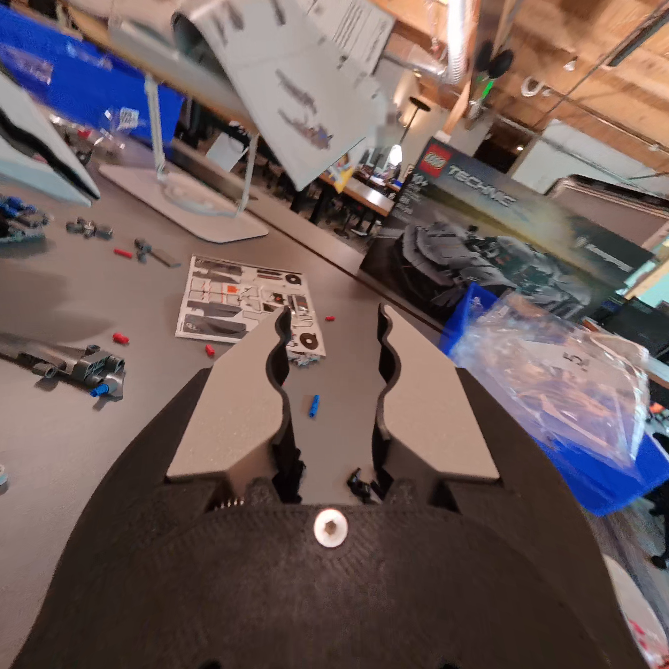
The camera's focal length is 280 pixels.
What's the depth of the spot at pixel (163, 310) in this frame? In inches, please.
Close to 10.5 in.
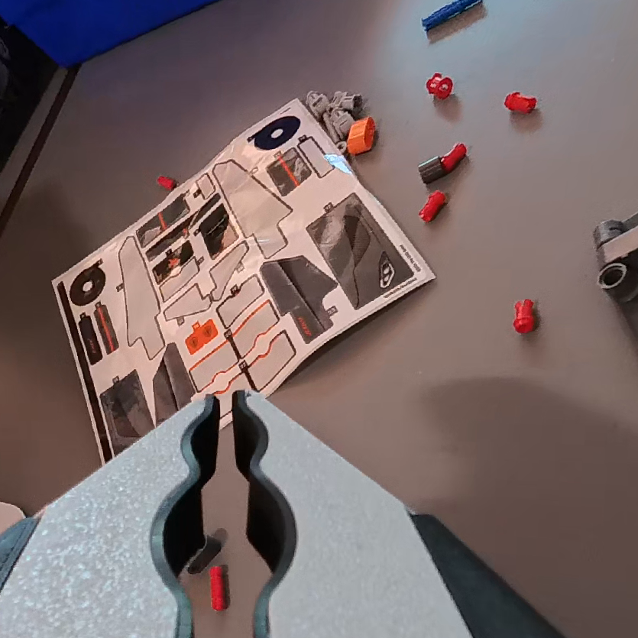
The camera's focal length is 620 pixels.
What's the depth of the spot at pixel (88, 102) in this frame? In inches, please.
Close to 19.8 in.
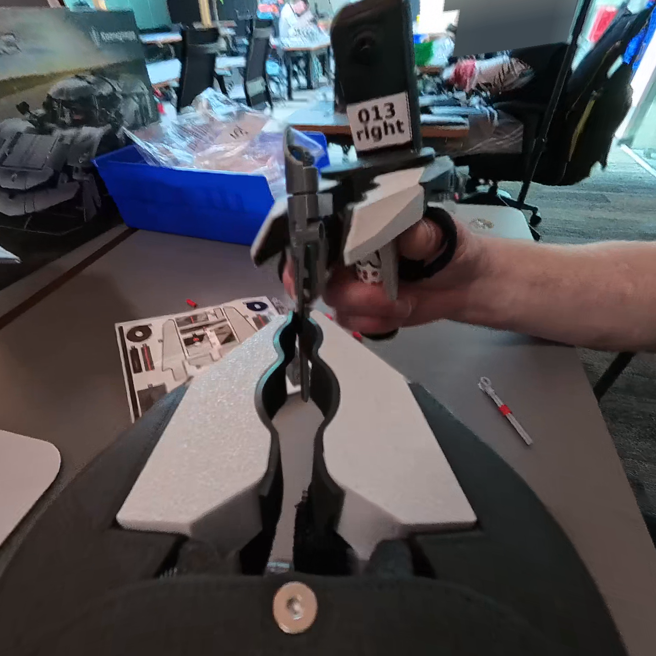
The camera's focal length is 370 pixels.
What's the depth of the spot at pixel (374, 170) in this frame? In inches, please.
Close to 8.9 in.
